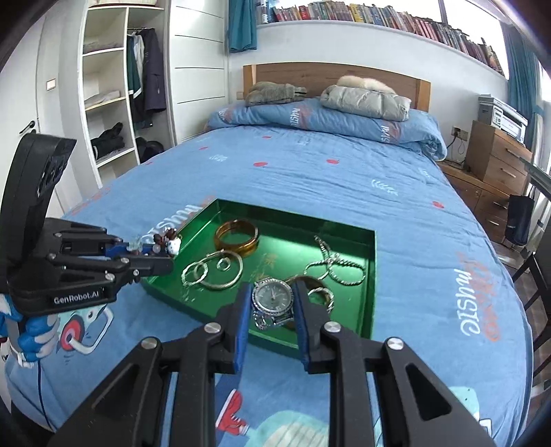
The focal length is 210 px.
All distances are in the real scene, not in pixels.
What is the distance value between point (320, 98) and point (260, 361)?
1317mm

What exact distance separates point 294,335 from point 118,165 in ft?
5.677

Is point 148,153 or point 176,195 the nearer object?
point 176,195

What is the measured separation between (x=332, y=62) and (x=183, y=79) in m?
1.156

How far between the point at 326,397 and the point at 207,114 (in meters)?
1.945

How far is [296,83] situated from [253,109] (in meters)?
0.544

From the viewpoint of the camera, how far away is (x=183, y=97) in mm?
1270

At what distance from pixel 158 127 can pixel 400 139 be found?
5.600 feet

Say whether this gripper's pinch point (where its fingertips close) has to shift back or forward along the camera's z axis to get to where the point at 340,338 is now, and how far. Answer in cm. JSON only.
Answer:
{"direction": "back", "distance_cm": 6.3}

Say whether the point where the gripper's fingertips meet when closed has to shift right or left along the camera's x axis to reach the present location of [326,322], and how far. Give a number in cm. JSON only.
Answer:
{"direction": "right", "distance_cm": 2.0}

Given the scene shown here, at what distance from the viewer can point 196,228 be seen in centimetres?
35.7

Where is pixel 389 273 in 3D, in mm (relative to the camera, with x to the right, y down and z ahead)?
(179, 65, 285)

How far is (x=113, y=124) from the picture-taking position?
106.1 centimetres

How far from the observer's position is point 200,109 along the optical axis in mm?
1484

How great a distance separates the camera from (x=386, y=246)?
336 mm

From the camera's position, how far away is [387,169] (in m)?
0.681

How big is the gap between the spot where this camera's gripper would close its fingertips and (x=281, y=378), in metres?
0.122

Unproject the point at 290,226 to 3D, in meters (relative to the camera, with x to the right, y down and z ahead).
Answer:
(0.030, -0.010, 0.368)

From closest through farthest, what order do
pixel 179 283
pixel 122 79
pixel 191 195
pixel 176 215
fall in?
pixel 179 283
pixel 176 215
pixel 191 195
pixel 122 79

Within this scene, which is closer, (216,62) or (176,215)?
(176,215)

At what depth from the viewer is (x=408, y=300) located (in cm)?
24.3

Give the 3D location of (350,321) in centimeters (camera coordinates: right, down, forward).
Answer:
(9.3, 10.9, 22.7)

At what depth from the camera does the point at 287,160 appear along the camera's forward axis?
68.8cm

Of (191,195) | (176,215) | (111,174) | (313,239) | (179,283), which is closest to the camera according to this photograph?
(179,283)

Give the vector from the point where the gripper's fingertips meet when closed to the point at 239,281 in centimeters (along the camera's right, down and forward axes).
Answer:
(-4.7, 3.1, 15.0)

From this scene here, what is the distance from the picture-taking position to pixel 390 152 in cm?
87.8

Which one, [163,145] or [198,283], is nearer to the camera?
[198,283]
